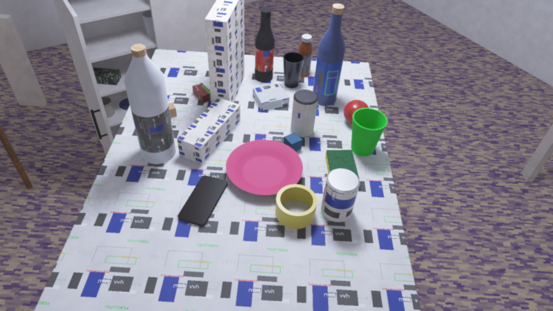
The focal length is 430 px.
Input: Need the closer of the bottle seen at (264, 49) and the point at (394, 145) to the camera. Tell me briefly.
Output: Should be the bottle seen at (264, 49).
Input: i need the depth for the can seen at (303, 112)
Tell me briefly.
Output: About 113.6 cm from the camera.
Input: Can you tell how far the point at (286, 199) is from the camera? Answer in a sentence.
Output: It's about 102.4 cm away.
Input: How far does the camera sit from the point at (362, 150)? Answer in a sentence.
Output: The camera is 114.1 cm from the point at (362, 150).
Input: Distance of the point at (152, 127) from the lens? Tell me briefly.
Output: 101.6 cm.
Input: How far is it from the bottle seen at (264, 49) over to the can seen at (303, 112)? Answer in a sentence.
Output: It's about 28.7 cm.
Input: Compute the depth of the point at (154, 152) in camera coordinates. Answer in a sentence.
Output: It's roughly 107.3 cm from the lens.
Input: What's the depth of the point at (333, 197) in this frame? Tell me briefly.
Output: Maybe 93.9 cm.
